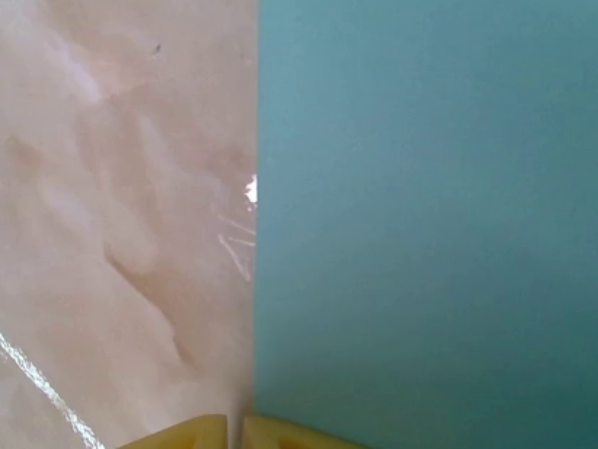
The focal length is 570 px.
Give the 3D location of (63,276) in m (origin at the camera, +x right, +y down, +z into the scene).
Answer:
(-0.046, 0.010, 0.108)

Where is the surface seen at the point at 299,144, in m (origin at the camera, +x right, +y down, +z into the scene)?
(0.000, -0.011, 0.076)

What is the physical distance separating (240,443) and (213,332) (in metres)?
0.02

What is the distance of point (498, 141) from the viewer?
0.06m

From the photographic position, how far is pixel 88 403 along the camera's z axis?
4.42 inches

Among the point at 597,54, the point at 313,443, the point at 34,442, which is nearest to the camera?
the point at 597,54

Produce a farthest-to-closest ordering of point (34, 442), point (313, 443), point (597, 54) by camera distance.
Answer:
1. point (34, 442)
2. point (313, 443)
3. point (597, 54)

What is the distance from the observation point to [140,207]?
0.308 ft

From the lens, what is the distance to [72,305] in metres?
0.11

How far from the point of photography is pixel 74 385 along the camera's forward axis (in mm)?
113

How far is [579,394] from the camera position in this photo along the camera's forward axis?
0.213 ft

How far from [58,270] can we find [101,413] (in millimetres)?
30

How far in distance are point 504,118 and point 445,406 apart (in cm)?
3.5

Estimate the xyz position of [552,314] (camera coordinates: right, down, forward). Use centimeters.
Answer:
(2.7, 1.0, 6.5)

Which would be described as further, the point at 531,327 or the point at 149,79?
the point at 149,79

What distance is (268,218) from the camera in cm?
8.2

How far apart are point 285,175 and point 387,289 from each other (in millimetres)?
20

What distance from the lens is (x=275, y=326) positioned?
0.275 ft

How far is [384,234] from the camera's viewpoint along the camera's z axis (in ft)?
0.24

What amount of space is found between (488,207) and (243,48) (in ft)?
0.13

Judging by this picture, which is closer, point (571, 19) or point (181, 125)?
point (571, 19)

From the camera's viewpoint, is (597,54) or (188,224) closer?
(597,54)

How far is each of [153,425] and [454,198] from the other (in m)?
0.07
